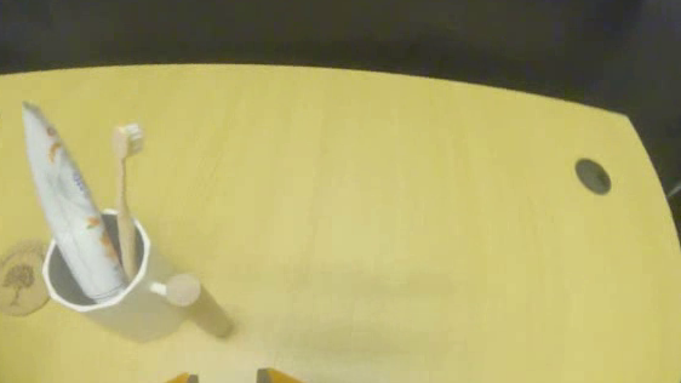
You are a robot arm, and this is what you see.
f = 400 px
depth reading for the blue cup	can't see any blue cup
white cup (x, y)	(x=121, y=304)
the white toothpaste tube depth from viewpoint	0.169 metres
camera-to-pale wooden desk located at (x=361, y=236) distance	0.339 metres
